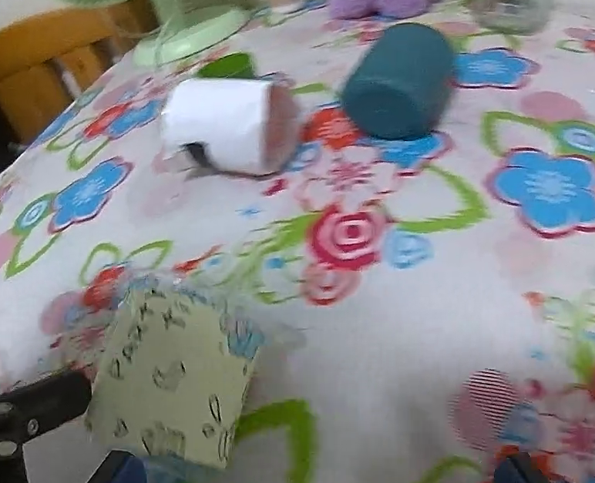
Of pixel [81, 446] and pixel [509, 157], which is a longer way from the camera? Pixel [509, 157] sits farther back.
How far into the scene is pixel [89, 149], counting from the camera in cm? 47.3 cm from the camera.
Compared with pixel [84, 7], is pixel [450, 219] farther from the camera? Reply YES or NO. NO
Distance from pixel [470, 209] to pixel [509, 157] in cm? The distance is about 6.1 cm.
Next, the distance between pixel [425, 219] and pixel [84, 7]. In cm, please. Approximately 53.8 cm.
